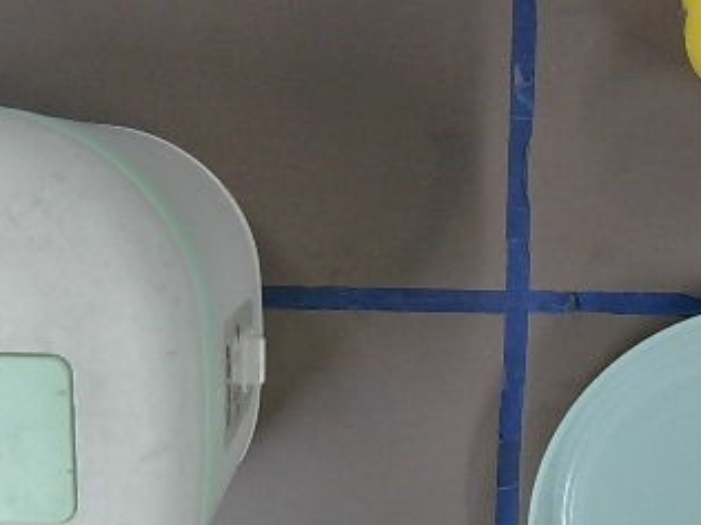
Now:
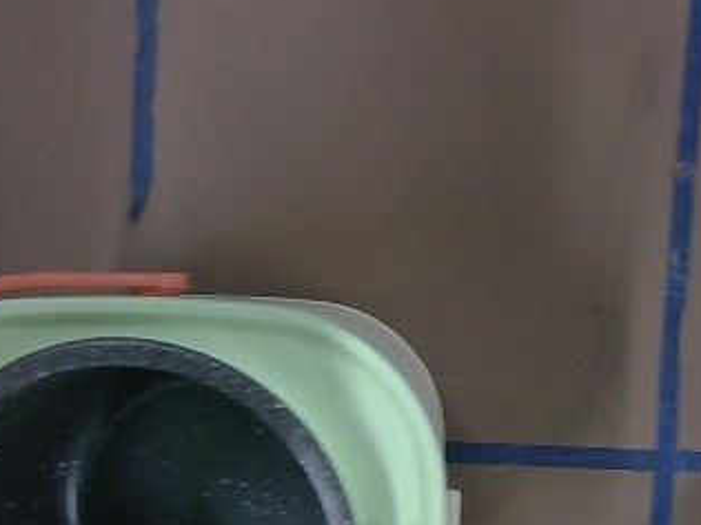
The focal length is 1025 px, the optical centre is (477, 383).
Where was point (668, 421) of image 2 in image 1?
[519, 259]
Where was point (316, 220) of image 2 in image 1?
[120, 42]
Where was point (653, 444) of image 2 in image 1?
[503, 284]
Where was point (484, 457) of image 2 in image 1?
[323, 302]
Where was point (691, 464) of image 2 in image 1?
[544, 304]
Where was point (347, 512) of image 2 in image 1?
moved
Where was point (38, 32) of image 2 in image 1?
out of view
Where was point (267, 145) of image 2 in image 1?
out of view
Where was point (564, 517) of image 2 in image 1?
[411, 365]
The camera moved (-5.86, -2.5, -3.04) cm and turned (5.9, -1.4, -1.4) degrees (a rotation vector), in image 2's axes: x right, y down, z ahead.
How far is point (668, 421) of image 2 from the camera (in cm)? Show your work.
Same point in image 1: (519, 259)
Lens distortion: small
Corrected for the turn = (519, 259) rotated by (-5.9, 1.4, 1.4) degrees = (545, 366)
Disparity in x = 545 − 668 = -123 px
Pixels from centre = 545 − 477 = 68 px
Depth = (focal length × move right − pixels from centre × move ahead) ÷ disparity = (1025 × (-5.86) − 68 × (-3.04)) ÷ (-123) = (-6006.5 − (-206.72)) ÷ (-123) = -5799.78 ÷ (-123) = 47.2 cm
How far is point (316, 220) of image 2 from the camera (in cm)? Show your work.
Same point in image 1: (120, 42)
Lens distortion: small
Corrected for the turn = (120, 42) rotated by (-5.9, 1.4, 1.4) degrees = (164, 150)
Disparity in x = 164 − 316 = -152 px
Pixels from centre = 164 − 477 = -313 px
Depth = (focal length × move right − pixels from centre × move ahead) ÷ disparity = (1025 × (-5.86) − (-313) × (-3.04)) ÷ (-152) = (-6006.5 − 951.52) ÷ (-152) = -6958.02 ÷ (-152) = 45.8 cm
